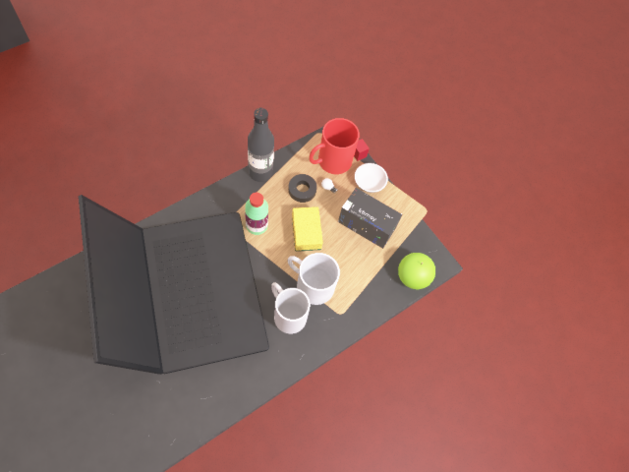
**Question:** How much further away from here is the mug near (338, 138) than the surface at (116, 264)? Answer in a sentence.
**Answer:** The mug near (338, 138) sits 28 centimetres further back.

**Question:** So how far is the bottle near (260, 147) from the mug near (338, 138)? Tell me briefly.
**Answer:** Roughly 24 centimetres.

**Question:** The surface at (230, 295) is how far from the surface at (221, 287)? Tell me briefly.
**Answer:** roughly 3 centimetres

**Question:** Which is closer to where the photo was taken from, the surface at (496, 324) or the surface at (255, 304)? Answer in a sentence.
**Answer:** The surface at (255, 304) is closest.

**Question:** distance from camera to the bottle near (260, 147)? Tell me briefly.
**Answer:** 127 centimetres.

**Question:** what is distance of the surface at (221, 354) to the camera
Tell me briefly.
**Answer:** 120 centimetres, roughly.

